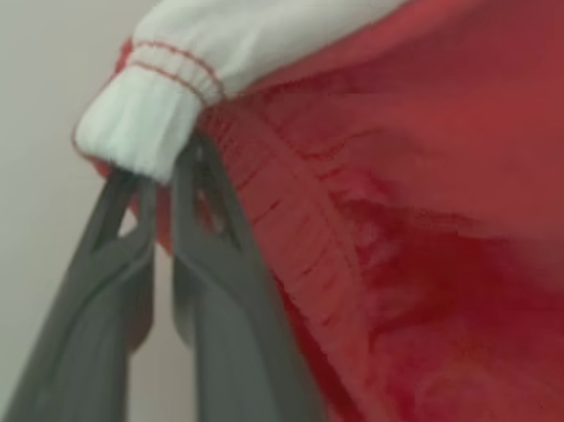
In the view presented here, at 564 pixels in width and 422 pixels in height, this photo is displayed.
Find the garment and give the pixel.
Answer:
(507, 160)

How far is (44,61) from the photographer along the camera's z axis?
0.19m

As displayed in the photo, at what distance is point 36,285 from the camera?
8.26 inches

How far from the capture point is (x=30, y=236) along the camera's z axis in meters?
0.20

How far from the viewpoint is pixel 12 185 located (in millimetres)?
195

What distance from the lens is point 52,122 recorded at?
0.20m
